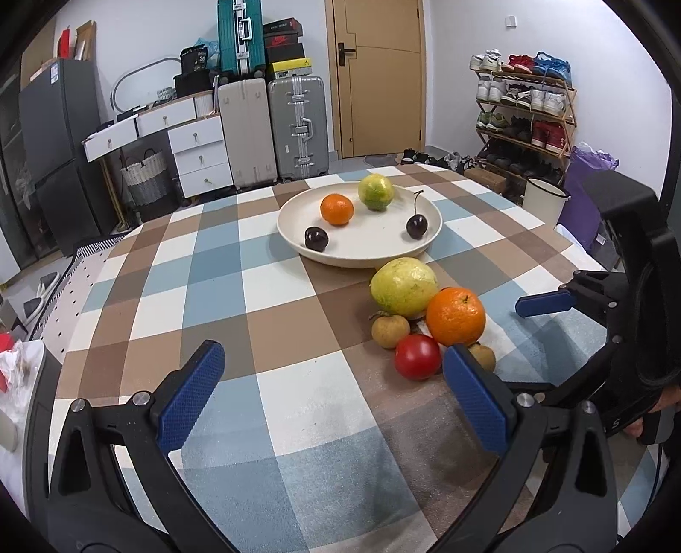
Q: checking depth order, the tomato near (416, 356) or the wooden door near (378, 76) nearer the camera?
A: The tomato.
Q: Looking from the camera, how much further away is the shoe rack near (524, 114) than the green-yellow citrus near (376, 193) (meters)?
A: 0.96 metres.
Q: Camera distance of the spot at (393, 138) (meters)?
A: 2.58 metres.
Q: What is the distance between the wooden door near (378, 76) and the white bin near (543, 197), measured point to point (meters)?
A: 2.00 metres.
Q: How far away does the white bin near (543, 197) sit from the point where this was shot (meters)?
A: 1.13 metres.
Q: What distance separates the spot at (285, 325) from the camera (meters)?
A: 0.26 metres.
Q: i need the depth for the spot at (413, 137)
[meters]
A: 2.64 metres.
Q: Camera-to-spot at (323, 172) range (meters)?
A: 1.96 metres.
